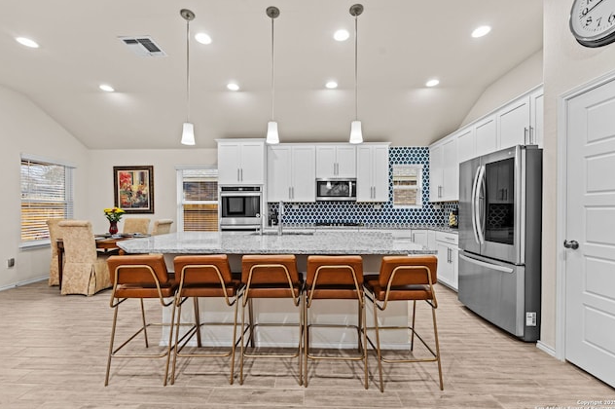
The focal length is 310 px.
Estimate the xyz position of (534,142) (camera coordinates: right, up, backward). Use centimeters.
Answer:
(227, 62, -311)

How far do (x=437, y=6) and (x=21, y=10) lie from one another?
4.21m

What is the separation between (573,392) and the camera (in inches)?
81.3

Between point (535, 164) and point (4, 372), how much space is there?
4633mm

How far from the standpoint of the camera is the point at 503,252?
2.95 m

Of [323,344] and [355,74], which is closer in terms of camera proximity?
[323,344]

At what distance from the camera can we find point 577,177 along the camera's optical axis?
235 cm

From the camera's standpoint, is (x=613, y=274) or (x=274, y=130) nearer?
(x=613, y=274)

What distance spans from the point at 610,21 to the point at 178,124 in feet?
18.5

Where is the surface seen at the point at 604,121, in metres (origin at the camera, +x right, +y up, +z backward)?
(2.06, 0.58, -2.15)

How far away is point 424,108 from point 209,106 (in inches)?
141

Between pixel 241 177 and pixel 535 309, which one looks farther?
pixel 241 177

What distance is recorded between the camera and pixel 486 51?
3852mm

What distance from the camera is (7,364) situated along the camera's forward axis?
244 cm

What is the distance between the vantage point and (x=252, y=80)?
452 centimetres

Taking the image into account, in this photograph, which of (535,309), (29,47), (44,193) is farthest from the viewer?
(44,193)

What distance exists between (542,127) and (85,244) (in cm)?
567

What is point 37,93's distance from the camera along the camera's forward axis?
4914 mm

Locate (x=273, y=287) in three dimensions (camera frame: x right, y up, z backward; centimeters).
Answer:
(-24, -58, -217)

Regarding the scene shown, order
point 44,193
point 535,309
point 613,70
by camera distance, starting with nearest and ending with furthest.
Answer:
point 613,70
point 535,309
point 44,193

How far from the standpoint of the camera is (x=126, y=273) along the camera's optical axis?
2179 mm

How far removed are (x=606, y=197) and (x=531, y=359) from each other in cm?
138

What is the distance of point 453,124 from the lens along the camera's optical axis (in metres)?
5.49
